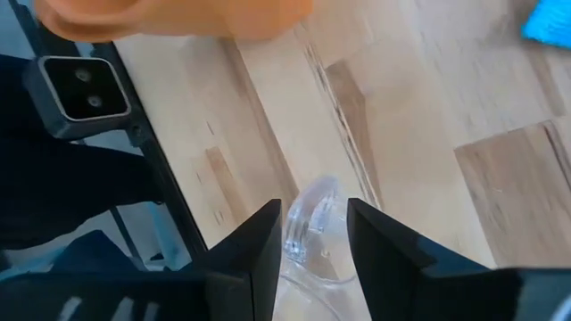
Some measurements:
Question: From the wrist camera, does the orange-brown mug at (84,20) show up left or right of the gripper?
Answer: left

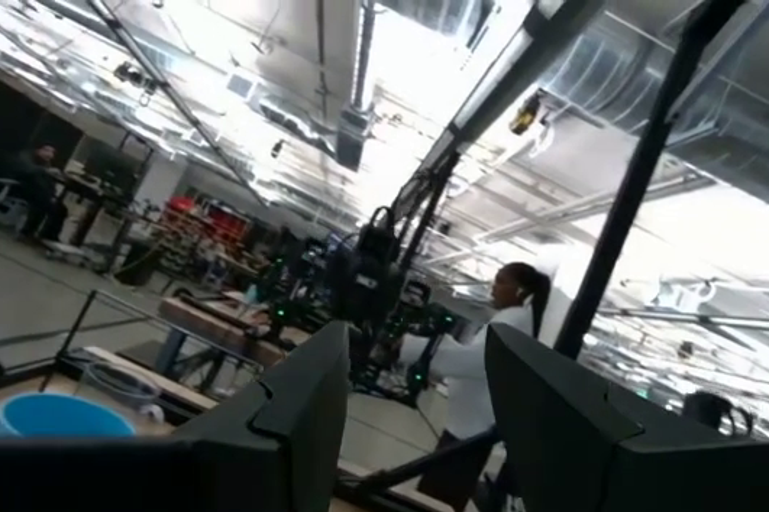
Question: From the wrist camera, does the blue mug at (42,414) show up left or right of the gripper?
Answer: left

